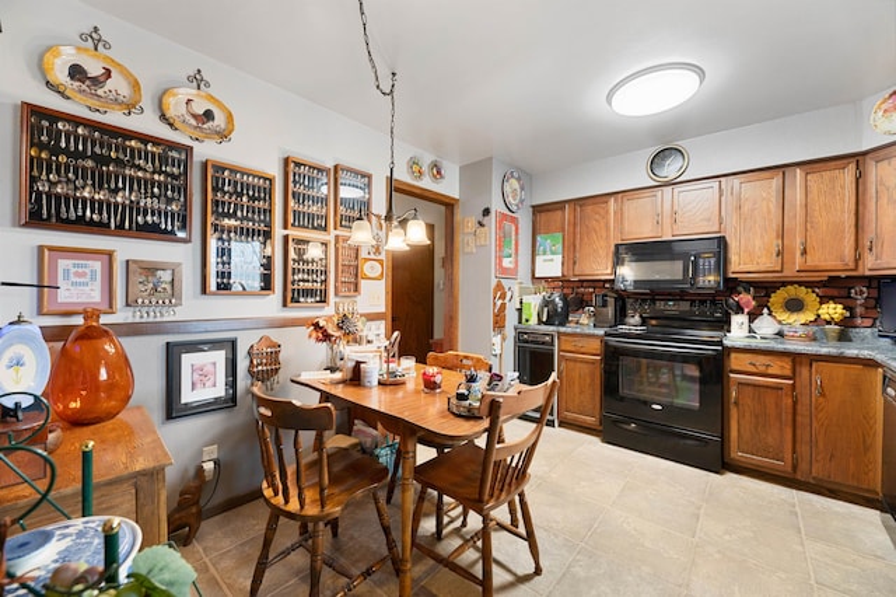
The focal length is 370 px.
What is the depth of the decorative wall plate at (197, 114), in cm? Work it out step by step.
Edges: (159, 106), (235, 125)
Real span ≈ 41.5 cm
Span in the image = sqrt((235 - 159)^2 + (125 - 106)^2) = 78 px
Distance = focal length * real span / span in the image = 370 * 41.5 / 78 = 196.9 cm
